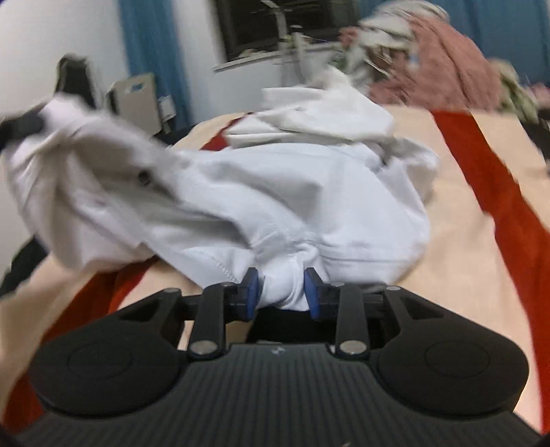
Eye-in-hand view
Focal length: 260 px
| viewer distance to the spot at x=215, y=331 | 6.4 cm. |
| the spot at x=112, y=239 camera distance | 14.7 cm. |
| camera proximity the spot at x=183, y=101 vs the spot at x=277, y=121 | The spot at x=277, y=121. |
